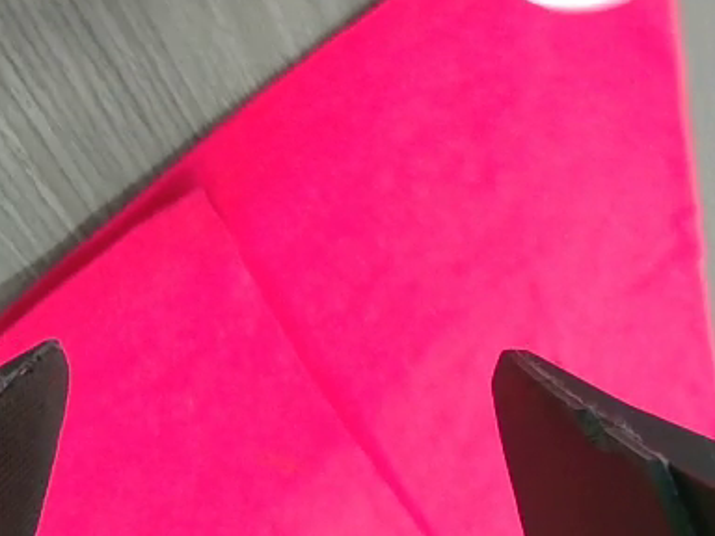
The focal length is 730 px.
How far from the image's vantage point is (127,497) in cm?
23.8

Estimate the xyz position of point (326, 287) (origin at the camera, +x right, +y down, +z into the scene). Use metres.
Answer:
(-0.012, 0.007, 0.267)

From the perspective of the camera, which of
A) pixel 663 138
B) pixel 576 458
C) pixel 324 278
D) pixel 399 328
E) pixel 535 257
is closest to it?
pixel 576 458

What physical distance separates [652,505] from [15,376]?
100 mm

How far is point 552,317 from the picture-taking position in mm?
359

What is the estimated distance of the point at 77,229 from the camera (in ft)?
0.67

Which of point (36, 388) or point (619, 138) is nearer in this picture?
point (36, 388)

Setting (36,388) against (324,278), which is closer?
(36,388)

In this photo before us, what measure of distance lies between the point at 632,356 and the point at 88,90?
1.087 feet

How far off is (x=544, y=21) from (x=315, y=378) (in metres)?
0.17

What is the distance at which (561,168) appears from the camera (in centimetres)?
33.1

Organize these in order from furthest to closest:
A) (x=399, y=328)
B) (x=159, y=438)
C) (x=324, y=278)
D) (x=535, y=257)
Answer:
(x=535, y=257) → (x=399, y=328) → (x=324, y=278) → (x=159, y=438)

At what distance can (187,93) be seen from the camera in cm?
21.4

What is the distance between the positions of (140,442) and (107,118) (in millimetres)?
105

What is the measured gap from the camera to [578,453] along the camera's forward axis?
4.43 inches

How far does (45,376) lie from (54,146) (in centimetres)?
8.4

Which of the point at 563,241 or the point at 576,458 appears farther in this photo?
the point at 563,241

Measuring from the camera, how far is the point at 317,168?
25.0 cm

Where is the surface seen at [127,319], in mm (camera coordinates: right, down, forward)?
(-71, 16, 220)

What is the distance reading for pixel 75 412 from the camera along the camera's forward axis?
0.716ft

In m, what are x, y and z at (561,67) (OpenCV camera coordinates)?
(0.085, -0.083, 0.312)

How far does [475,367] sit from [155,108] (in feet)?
0.62

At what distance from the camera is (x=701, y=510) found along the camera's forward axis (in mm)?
80
